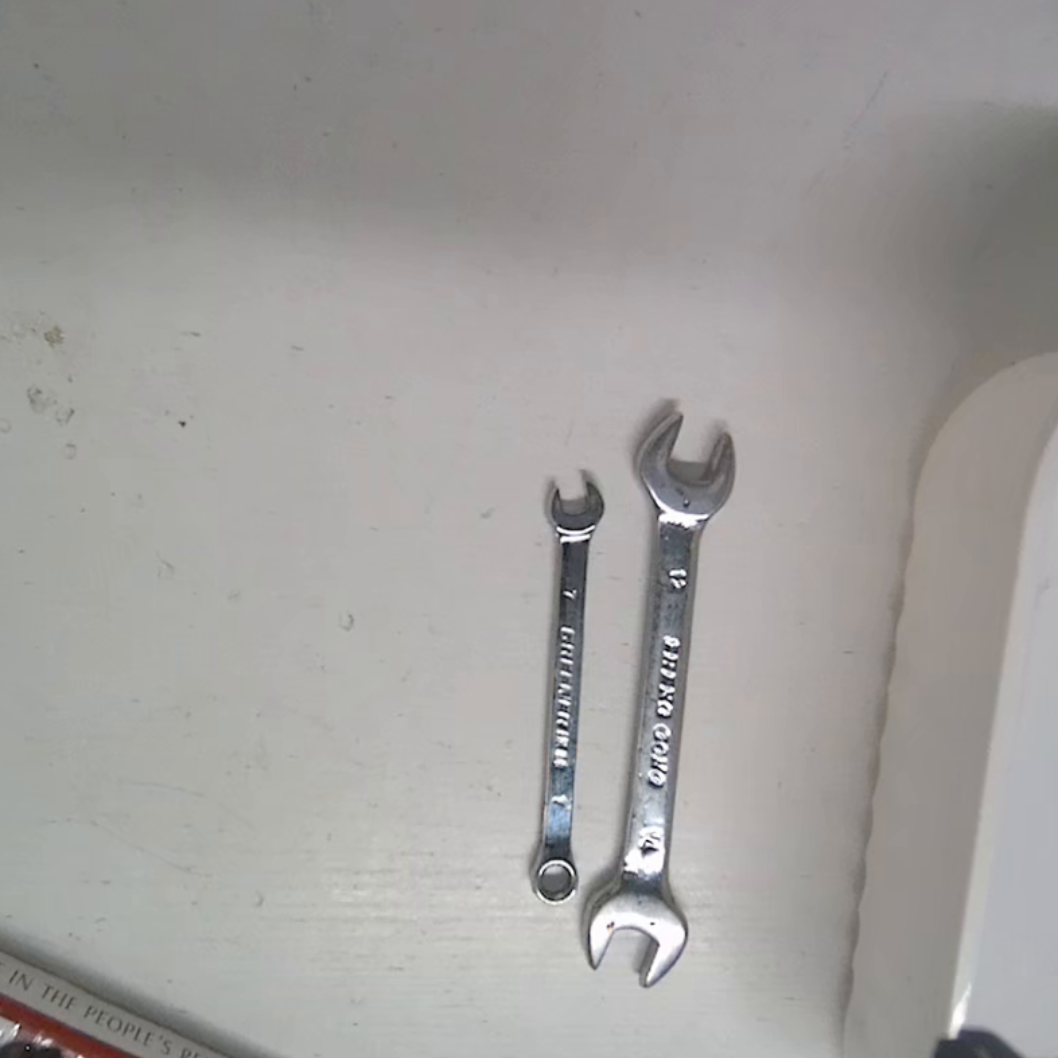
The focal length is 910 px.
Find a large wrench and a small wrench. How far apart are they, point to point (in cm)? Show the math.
Large wrench: at (631, 905), depth ≈ 26.0 cm
Small wrench: at (568, 513), depth ≈ 24.4 cm
Difference across the image ≈ 10.6 cm
Depth difference = 26.0 − 24.4 = 1.6 cm
Distance = √(difference across the image² + depth difference²) = √(10.6² + 1.6²) = 10.7 cm
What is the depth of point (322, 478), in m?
0.236
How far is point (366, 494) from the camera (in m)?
0.238
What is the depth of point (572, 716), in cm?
25.2
